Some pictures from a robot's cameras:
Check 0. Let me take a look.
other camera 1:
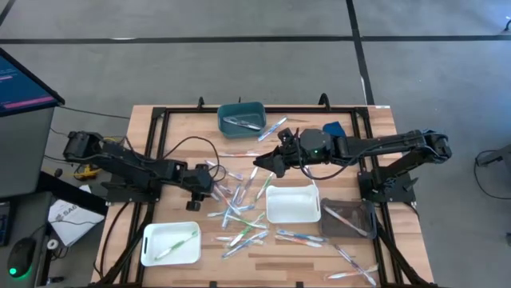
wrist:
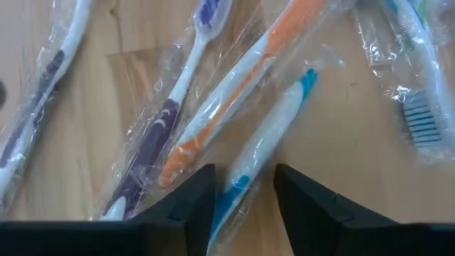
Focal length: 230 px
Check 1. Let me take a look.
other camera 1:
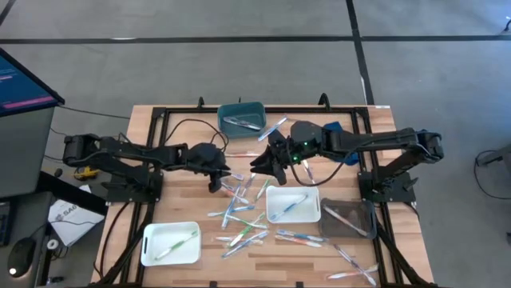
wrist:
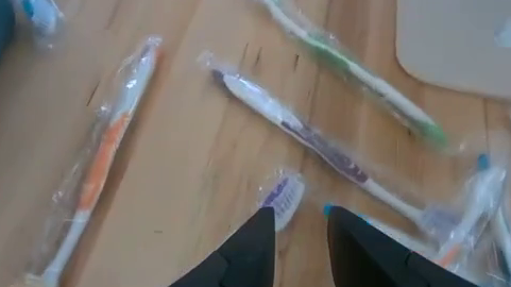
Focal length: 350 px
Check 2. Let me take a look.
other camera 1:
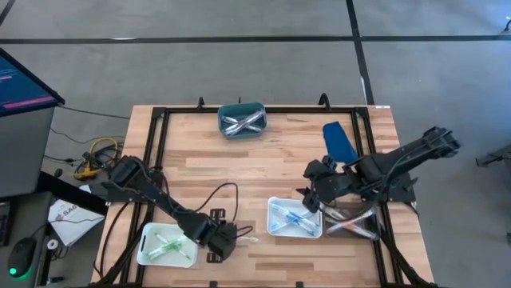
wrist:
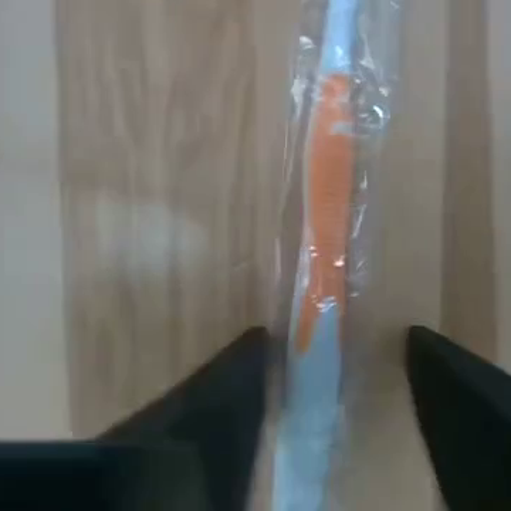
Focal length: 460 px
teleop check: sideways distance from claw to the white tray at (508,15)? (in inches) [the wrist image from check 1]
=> 4 inches right
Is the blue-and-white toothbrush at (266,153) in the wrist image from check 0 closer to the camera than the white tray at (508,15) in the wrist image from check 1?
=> yes
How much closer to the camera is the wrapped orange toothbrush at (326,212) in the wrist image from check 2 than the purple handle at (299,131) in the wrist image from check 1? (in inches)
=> 5 inches
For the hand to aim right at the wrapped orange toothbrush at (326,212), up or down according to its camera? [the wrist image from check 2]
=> up
